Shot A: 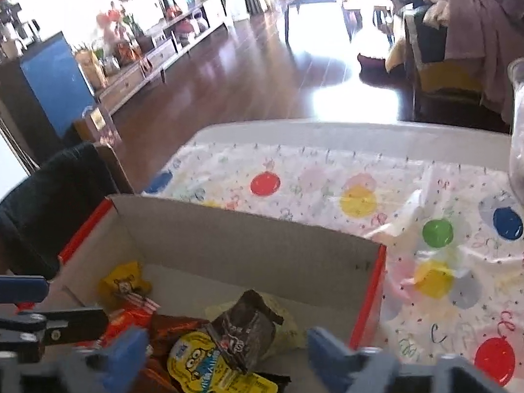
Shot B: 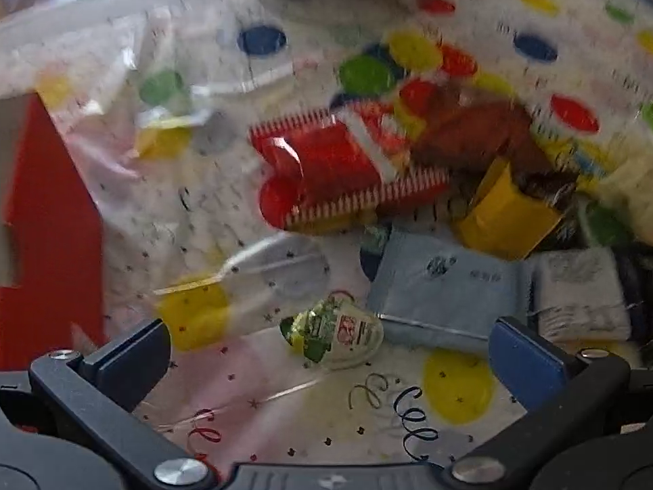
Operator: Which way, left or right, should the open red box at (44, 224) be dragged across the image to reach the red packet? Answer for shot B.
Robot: right
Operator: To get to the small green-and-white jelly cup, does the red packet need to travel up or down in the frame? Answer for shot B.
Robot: down
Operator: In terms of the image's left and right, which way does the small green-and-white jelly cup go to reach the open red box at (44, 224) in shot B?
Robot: left
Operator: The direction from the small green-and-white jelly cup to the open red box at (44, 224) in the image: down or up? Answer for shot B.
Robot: up
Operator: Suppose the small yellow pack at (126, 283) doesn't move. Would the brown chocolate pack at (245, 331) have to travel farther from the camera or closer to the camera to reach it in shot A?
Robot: farther
